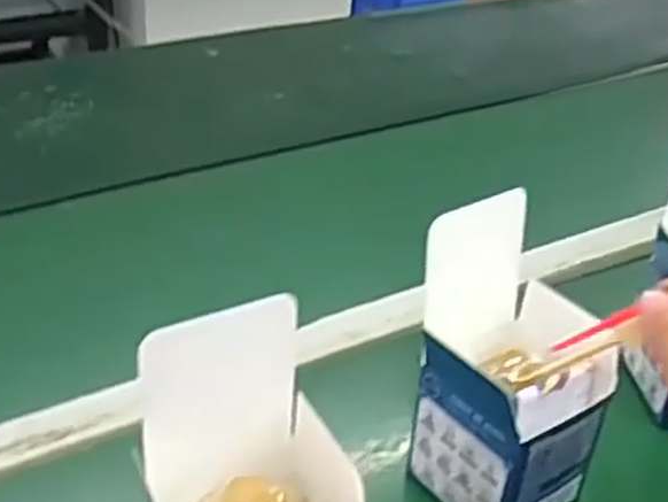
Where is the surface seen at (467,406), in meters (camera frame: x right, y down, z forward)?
(0.077, 0.089, 0.508)

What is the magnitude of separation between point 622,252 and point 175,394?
48.1 cm

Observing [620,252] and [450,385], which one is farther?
[620,252]

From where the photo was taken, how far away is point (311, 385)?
763mm

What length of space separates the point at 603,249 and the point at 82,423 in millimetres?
457

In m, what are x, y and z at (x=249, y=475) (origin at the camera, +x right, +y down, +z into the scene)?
(-0.043, 0.115, 0.459)

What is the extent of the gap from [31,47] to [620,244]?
7.675 feet

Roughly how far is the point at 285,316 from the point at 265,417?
0.060m

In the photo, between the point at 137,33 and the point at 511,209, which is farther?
the point at 137,33

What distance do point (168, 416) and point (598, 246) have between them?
1.567 ft

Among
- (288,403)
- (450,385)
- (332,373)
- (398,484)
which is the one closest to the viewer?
(288,403)

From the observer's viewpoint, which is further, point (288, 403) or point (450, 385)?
point (450, 385)

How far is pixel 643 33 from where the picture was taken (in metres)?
1.287

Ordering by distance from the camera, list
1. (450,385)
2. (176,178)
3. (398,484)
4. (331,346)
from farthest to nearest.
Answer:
(176,178) → (331,346) → (398,484) → (450,385)

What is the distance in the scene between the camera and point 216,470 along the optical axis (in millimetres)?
451

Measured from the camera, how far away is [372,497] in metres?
0.582

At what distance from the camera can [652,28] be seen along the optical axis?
1.294 meters

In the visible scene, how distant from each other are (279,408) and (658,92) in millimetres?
998

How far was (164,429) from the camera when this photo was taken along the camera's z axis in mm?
425

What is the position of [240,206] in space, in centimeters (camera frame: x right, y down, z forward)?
(-11.0, -5.3, 104.4)

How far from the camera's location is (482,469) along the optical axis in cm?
51.4

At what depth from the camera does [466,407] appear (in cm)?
50.8

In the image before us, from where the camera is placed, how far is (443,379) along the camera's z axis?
517 millimetres
